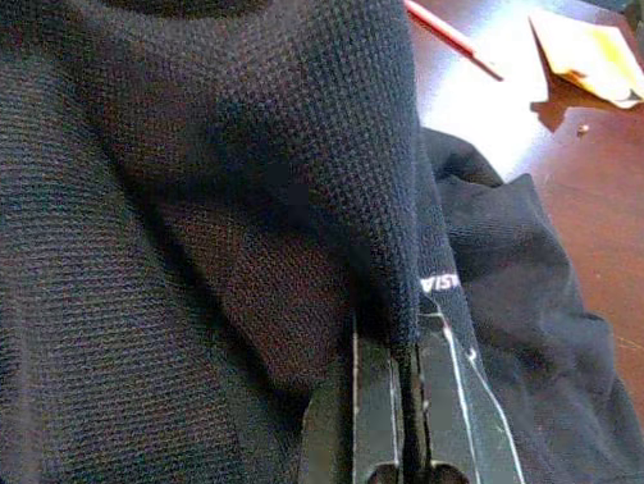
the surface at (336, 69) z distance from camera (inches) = 2.5
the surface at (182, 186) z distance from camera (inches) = 3.6
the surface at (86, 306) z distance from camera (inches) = 3.3
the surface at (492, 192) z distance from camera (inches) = 8.8
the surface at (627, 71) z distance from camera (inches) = 19.5
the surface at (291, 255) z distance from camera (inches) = 3.5
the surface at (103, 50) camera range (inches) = 3.3
